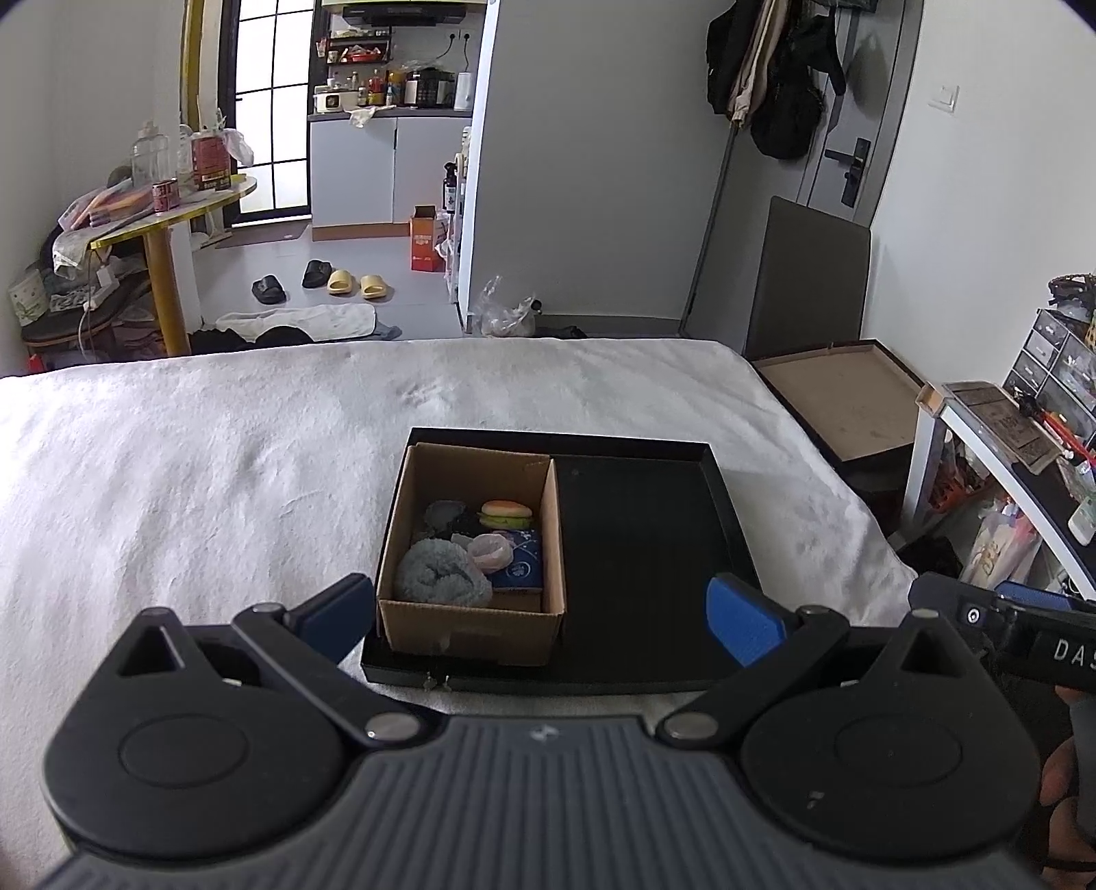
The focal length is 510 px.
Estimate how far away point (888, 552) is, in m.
0.59
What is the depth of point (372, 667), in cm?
39.8
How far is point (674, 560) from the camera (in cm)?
56.7
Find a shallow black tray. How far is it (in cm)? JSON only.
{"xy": [649, 520], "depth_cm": 61.2}
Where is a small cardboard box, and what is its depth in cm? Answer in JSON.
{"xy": [515, 628], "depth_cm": 39.0}
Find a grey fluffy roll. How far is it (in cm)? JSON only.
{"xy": [436, 573], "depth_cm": 43.5}
